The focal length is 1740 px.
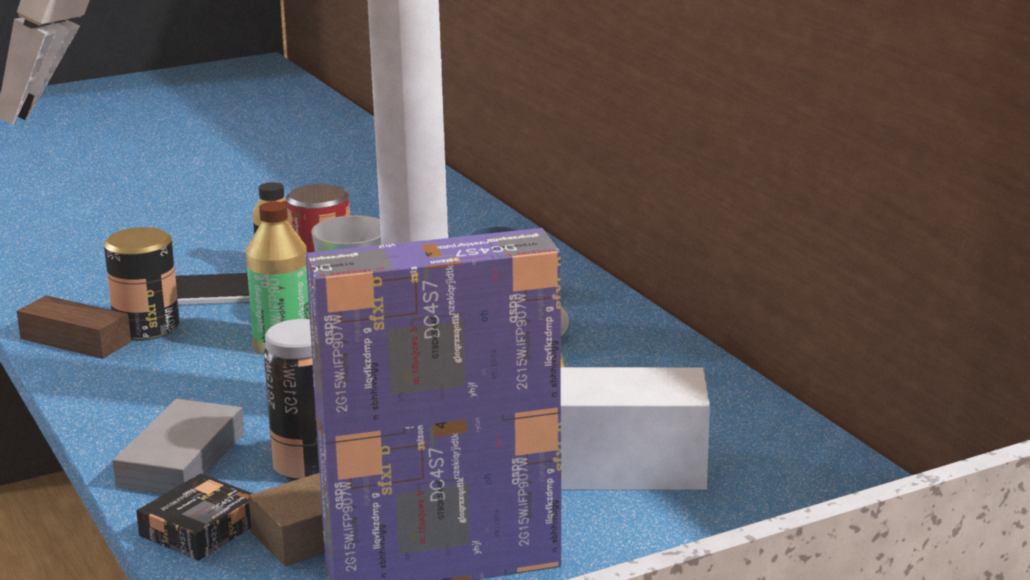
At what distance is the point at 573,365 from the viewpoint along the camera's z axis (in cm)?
187.2

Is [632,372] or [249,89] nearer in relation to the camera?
[632,372]

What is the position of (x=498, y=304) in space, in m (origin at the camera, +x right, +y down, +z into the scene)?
(-0.013, 0.011, 1.393)

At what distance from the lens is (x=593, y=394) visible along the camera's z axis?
161.2 centimetres

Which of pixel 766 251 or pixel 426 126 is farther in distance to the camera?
pixel 766 251

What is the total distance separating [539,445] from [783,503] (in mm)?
278

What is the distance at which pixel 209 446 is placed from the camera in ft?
5.451

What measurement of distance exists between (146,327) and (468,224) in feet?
1.620

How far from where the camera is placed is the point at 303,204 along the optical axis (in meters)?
2.026

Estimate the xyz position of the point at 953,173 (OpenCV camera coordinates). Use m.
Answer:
(0.389, -0.103, 1.545)

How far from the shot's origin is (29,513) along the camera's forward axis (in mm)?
2986

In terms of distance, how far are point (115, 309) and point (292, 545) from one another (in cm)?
53.6

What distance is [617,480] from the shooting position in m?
1.622

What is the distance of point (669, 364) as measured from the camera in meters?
1.870

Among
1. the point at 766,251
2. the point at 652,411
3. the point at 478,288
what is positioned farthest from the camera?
the point at 766,251

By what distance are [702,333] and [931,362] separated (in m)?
0.400

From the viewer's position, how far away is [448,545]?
1.468 metres
